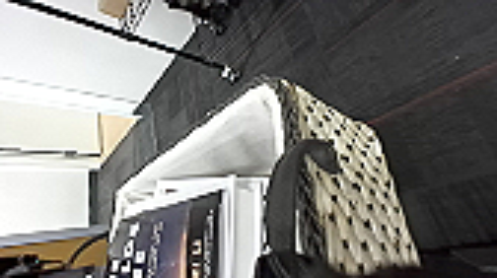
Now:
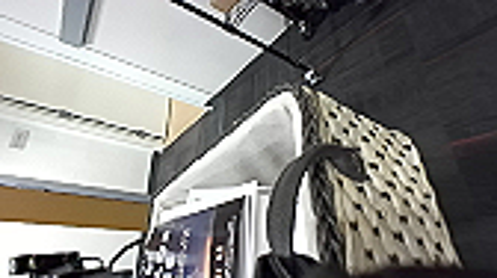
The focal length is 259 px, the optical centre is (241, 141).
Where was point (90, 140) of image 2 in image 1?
[7, 173]
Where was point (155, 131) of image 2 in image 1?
[87, 149]
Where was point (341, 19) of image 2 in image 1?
[249, 11]
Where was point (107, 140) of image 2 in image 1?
[33, 168]
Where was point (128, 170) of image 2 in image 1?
[63, 197]
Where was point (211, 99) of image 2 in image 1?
[137, 107]
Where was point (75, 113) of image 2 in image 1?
out of view
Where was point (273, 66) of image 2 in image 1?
[194, 66]
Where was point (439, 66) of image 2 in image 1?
[338, 53]
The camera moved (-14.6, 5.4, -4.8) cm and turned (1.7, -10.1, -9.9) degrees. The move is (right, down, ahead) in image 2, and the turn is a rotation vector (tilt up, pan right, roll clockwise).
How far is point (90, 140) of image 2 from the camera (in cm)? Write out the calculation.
In image 1: (7, 173)
Lens distortion: small
With the camera's turn undone = (7, 173) rotated by (-1.7, 10.1, 9.9) degrees = (76, 144)
Parallax in x = 76 - 90 = -14 px
Pixels from centre = 76 - 241 = -165 px
Depth = (focal length · move right - pixels from centre · move ahead) / parallax = (259 · (-14.6) - (-165) · (-4.8)) / (-14) = (-3781.4 - 792) / (-14) = -4573.4 / (-14) = 326.7 cm
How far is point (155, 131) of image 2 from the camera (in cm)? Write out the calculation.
In image 1: (87, 149)
Lens distortion: small
With the camera's turn undone = (87, 149) rotated by (-1.7, 10.1, 9.9) degrees = (143, 135)
Parallax in x = 143 - 155 = -12 px
Pixels from centre = 143 - 241 = -98 px
Depth = (focal length · move right - pixels from centre · move ahead) / parallax = (259 · (-14.6) - (-98) · (-4.8)) / (-12) = (-3781.4 - 470.4) / (-12) = -4251.8 / (-12) = 354.3 cm
